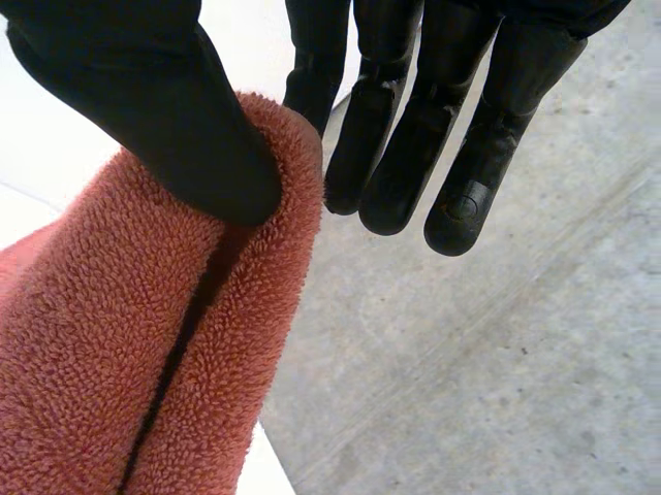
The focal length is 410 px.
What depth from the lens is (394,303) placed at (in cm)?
71.6

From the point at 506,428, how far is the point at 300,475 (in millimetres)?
340

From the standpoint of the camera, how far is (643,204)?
599mm

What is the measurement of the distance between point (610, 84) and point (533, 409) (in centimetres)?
55.7

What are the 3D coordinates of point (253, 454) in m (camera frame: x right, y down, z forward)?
(-0.119, 0.341, 0.655)

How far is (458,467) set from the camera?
1.901 feet

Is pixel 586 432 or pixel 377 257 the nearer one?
pixel 586 432

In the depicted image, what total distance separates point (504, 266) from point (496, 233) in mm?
60

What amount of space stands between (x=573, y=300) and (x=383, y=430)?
35.0cm

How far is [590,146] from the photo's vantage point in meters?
0.665

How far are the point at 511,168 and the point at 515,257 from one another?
0.167 metres

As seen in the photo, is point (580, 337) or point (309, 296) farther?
point (309, 296)

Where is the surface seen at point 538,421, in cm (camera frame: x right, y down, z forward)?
(29.3, 24.5, 55.7)

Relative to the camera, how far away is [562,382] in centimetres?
56.2

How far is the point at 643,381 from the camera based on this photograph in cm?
52.2

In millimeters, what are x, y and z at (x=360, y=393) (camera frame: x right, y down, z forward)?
(57, 251, 682)

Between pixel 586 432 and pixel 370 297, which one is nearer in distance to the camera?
pixel 586 432

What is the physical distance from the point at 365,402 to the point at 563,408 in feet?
0.951

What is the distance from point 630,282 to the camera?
57.0 centimetres

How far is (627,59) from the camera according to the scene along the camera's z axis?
0.691 meters

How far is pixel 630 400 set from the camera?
522 mm
